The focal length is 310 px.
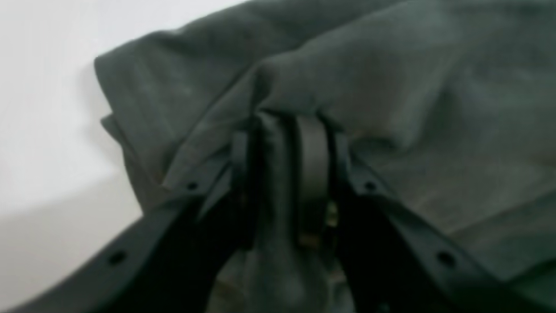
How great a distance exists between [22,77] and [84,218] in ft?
0.201

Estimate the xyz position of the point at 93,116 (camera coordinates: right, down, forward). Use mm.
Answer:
(-72, -16, 122)

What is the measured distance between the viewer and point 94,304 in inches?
2.02

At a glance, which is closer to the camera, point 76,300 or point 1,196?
point 76,300

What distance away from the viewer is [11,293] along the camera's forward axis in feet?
0.478

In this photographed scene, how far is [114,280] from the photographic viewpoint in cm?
5.7

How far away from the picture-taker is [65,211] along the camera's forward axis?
0.132 meters

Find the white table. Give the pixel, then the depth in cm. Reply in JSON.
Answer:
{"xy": [1, 61], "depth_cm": 12.4}

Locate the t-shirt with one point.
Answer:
(457, 89)

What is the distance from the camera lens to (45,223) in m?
0.135

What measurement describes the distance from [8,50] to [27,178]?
0.052 meters

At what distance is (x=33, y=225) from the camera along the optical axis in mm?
136

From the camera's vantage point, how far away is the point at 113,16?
115mm

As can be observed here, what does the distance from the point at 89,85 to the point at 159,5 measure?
41mm

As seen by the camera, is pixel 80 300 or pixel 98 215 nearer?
pixel 80 300

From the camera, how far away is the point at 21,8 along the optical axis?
0.389ft

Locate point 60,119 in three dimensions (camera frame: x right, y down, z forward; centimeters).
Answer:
(-8.6, -1.5, 12.4)

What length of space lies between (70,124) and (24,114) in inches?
0.82
